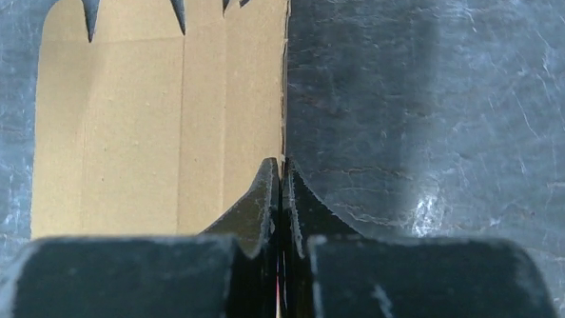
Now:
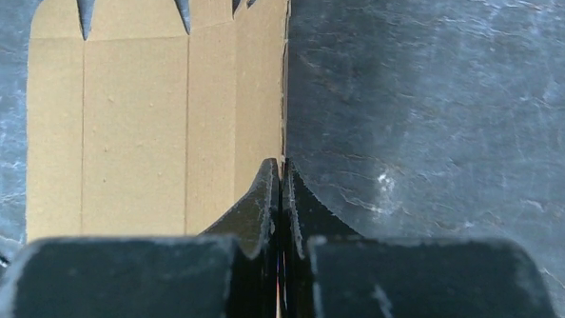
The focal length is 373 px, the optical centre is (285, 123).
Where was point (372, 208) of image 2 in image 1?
[384, 222]
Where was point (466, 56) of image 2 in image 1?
[449, 42]
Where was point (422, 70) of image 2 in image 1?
[406, 67]
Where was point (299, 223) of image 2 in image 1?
on the gripper
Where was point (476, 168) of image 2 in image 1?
[487, 158]
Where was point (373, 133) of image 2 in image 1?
[368, 142]
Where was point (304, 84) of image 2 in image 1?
[289, 105]
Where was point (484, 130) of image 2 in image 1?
[487, 115]
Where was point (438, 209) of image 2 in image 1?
[457, 211]
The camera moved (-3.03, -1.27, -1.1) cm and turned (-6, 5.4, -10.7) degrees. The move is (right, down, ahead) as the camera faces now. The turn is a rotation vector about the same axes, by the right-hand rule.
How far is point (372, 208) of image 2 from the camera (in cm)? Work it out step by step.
Match in image 1: (384, 222)
Lens distortion: small
Corrected for the turn = (384, 222) rotated by (6, -5.4, 10.7) degrees = (330, 193)
Parallax in x = 330 − 372 = -42 px
Pixels from centre = 330 − 285 = 45 px
Depth = (focal length × move right − pixels from centre × move ahead) / parallax = (373 × (-3.03) − 45 × (-1.1)) / (-42) = (-1130.19 − (-49.5)) / (-42) = -1080.69 / (-42) = 25.7 cm
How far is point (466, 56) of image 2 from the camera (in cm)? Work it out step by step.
Match in image 1: (449, 42)
Lens distortion: small
Corrected for the turn = (449, 42) rotated by (6, -5.4, 10.7) degrees = (427, 33)
Parallax in x = 427 − 466 = -39 px
Pixels from centre = 427 − 285 = 142 px
Depth = (focal length × move right − pixels from centre × move ahead) / parallax = (373 × (-3.03) − 142 × (-1.1)) / (-39) = (-1130.19 − (-156.2)) / (-39) = -973.99 / (-39) = 25.0 cm
